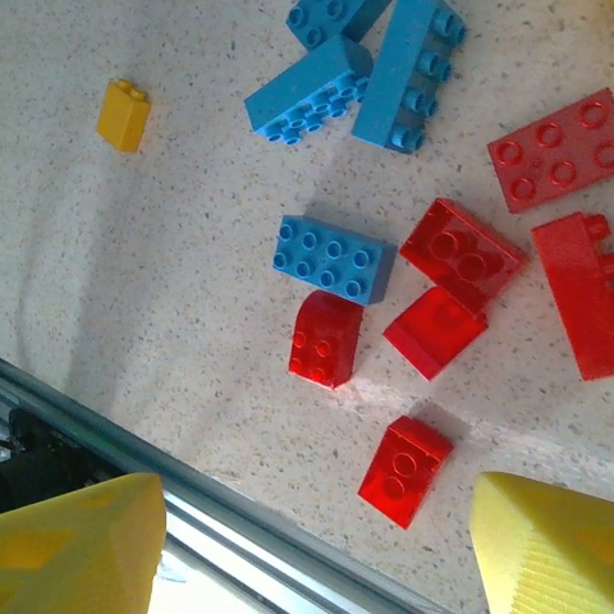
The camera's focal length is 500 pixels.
How much should the hand move in the plane perpendicular to the gripper's axis to point right at the small yellow brick? Roughly is fine. 13 cm left, 4 cm up
Please report the distance between the lens and the small yellow brick. Roughly is fine. Roughly 35 cm
